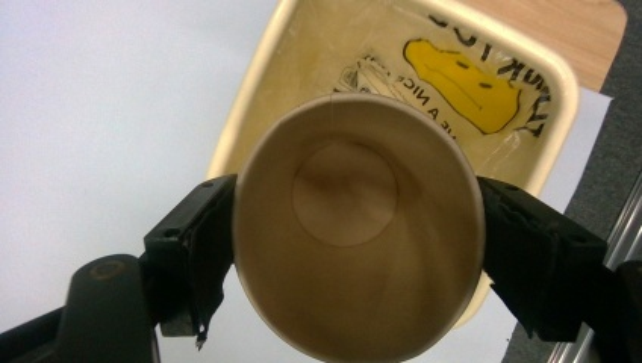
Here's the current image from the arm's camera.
Camera distance of the spot at (479, 71)?
Relative to the camera, the spot at (479, 71) sits at a depth of 20 cm.
Which is nearest the camera out of the spot at (544, 120) and the spot at (233, 61)?
Comparing how far the spot at (544, 120) and the spot at (233, 61) are from the camera, the nearer is the spot at (544, 120).
What distance separates the spot at (386, 77) from the camera?
The image puts the spot at (386, 77) at a depth of 27 cm.
Find the distance between the spot at (173, 322) and the spot at (544, 120).
Straight-line distance, the spot at (173, 322) to the spot at (544, 120): 19 cm.
Determine whether the spot at (203, 156) is positioned at a distance of less than 20 cm from the camera.
No
